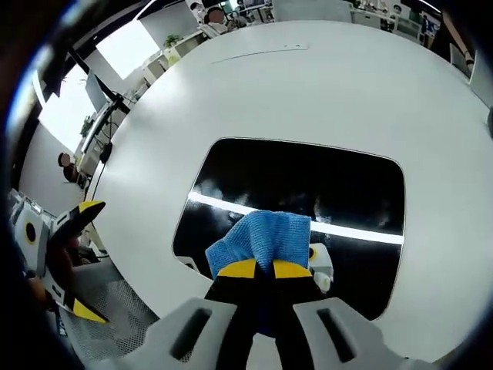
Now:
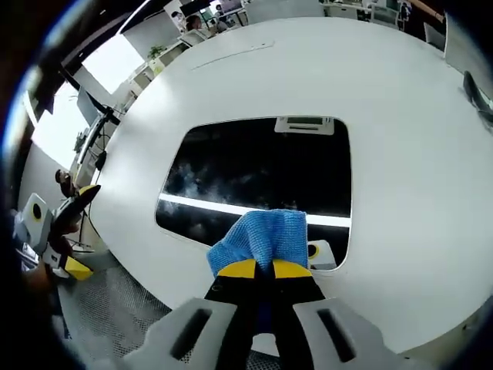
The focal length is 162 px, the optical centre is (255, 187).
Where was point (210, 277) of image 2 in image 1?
hidden
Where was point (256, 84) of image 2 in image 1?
[295, 92]
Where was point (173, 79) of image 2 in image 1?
[189, 72]
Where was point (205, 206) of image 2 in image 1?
hidden
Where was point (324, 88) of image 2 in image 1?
[372, 113]
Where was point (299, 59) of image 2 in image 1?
[339, 70]
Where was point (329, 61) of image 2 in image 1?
[371, 78]
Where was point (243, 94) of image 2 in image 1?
[279, 102]
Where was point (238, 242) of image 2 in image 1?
on the gripper
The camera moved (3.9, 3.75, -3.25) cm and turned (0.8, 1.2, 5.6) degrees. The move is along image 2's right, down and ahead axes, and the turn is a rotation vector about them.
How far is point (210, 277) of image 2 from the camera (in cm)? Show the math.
Same point in image 1: hidden, so can't triangulate
Depth ≈ 14.4 cm
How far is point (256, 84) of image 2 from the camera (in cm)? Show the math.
Same point in image 1: (295, 92)
Lens distortion: too large to triangulate
Depth ≈ 24.1 cm
